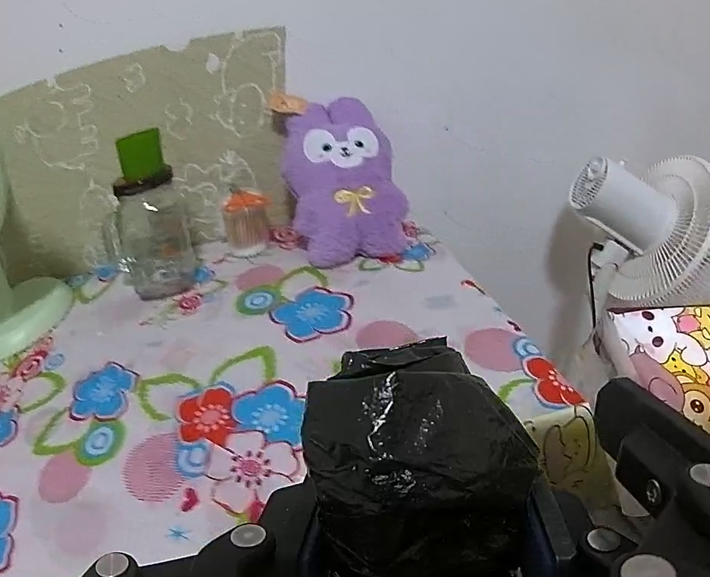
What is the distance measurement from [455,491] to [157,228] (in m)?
0.47

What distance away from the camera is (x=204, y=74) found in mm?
535

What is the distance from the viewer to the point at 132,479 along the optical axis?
290mm

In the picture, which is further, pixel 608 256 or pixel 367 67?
pixel 608 256

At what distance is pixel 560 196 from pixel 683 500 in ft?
2.58

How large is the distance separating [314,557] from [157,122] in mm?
600

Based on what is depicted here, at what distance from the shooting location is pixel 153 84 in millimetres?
522

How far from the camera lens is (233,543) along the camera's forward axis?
71 millimetres

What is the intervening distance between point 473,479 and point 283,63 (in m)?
0.59

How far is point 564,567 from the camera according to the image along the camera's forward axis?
58 millimetres

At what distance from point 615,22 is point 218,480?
33.17 inches

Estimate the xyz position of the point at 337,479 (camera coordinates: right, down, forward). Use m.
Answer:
(-0.004, 0.033, 0.076)

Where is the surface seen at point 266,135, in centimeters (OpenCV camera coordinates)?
(-12.2, -20.5, 59.5)

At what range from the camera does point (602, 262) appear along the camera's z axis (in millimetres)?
640

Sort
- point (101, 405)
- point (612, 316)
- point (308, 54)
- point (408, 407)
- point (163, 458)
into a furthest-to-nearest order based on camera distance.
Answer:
point (308, 54), point (101, 405), point (163, 458), point (612, 316), point (408, 407)

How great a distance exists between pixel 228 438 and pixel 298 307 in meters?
0.18

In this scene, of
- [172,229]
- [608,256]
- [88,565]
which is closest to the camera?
[88,565]

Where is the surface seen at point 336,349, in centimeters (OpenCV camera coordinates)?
(-1.6, 5.3, 40.4)

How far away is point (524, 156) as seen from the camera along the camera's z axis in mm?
699

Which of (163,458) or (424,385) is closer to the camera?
(424,385)

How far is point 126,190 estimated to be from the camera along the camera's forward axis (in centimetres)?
44.4

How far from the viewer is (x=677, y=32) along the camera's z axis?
2.047 feet

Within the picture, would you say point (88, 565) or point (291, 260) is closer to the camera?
point (88, 565)
